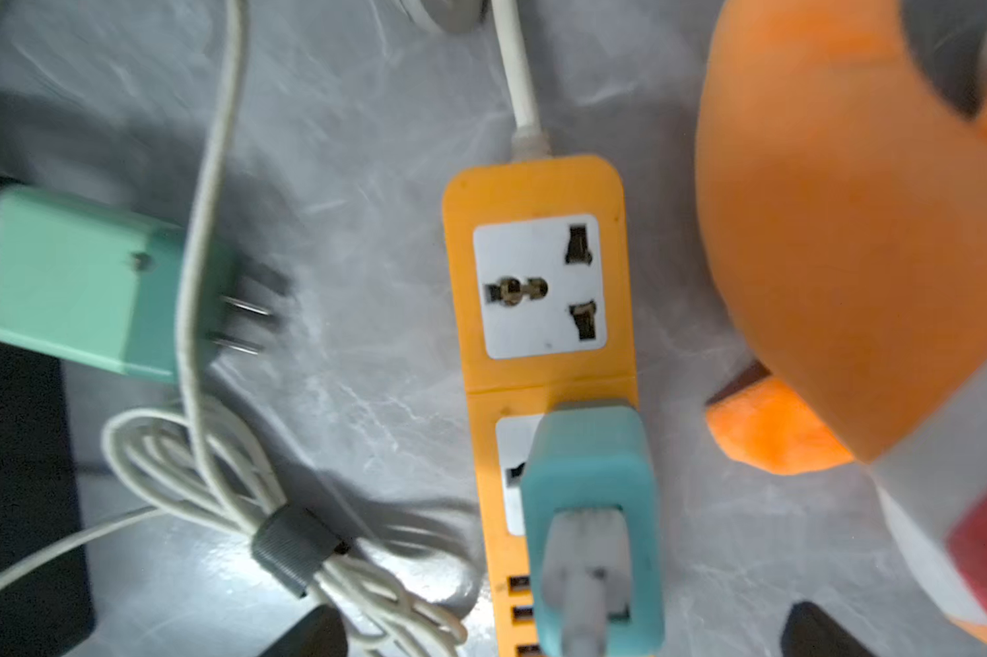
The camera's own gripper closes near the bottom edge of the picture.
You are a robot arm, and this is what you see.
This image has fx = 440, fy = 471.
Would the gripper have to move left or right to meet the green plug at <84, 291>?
left

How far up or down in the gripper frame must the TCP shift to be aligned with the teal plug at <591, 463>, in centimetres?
3.5 cm up

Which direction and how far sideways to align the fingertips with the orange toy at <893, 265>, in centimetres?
7.3 cm to the right

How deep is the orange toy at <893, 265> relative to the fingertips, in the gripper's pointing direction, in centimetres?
3.4 cm

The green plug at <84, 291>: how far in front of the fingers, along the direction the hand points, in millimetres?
53 mm

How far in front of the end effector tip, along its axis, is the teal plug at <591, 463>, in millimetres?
8 mm

